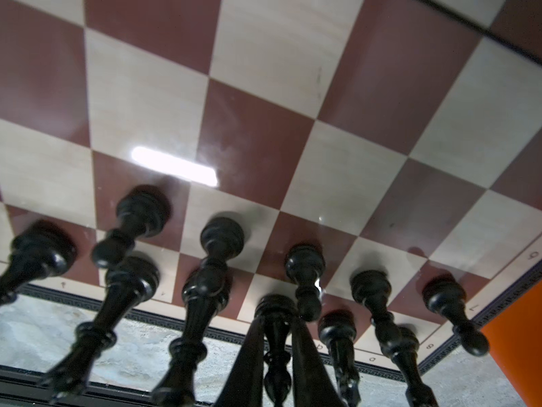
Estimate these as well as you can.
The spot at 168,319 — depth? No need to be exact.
around 4in
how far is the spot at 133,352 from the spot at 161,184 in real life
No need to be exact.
around 6in
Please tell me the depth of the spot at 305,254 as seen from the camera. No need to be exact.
around 3in
